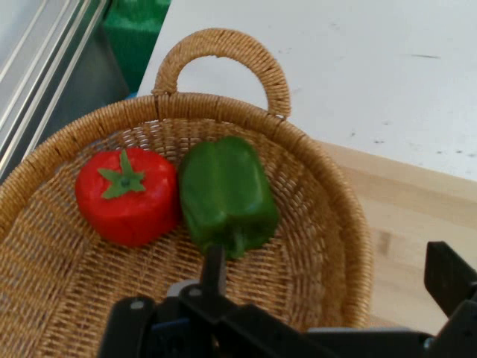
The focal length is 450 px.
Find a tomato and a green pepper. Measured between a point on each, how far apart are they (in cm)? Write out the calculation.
Tomato: pixel (127, 195), depth ≈ 32.0 cm
Green pepper: pixel (225, 195), depth ≈ 31.1 cm
Difference in the image plane ≈ 7.0 cm
Depth difference = 32.0 - 31.1 = 0.9 cm
Distance = √(difference in the image plane² + depth difference²) = √(7.0² + 0.9²) = 7.1 cm
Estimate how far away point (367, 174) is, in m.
0.40
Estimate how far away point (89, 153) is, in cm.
36.5
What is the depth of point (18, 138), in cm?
50.1
